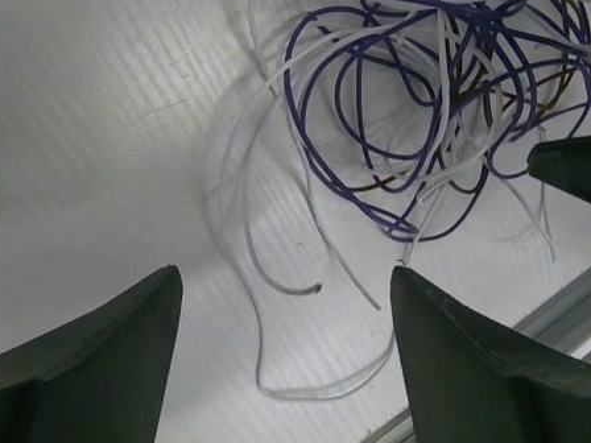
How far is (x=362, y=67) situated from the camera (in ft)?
0.647

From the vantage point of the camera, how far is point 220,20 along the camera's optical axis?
173mm

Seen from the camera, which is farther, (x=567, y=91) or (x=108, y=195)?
(x=567, y=91)

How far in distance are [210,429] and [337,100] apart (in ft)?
0.456

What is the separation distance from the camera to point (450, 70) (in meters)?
0.206

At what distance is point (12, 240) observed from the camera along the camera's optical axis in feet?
0.536

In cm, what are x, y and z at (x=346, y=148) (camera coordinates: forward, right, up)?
(20.2, 1.9, 2.8)

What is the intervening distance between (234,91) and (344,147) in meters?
0.049

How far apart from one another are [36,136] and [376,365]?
166mm

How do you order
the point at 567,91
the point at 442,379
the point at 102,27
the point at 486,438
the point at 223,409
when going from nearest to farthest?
the point at 486,438 < the point at 442,379 < the point at 102,27 < the point at 223,409 < the point at 567,91

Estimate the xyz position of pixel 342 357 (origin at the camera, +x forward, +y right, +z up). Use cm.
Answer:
(22.5, 1.9, -6.0)

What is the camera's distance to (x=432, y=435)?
0.108 metres

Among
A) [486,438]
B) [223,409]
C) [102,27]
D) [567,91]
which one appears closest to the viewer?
[486,438]

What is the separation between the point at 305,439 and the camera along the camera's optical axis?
227 mm

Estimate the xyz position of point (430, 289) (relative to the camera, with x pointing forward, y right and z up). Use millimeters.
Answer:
(121, 31, -16)

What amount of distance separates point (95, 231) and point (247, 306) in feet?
0.209

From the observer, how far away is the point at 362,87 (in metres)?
0.199

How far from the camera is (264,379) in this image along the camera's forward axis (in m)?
0.212

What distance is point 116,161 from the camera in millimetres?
170

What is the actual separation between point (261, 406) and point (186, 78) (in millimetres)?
134

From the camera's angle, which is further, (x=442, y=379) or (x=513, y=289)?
(x=513, y=289)

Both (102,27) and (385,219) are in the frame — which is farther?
(385,219)

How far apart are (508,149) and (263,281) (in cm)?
12.7
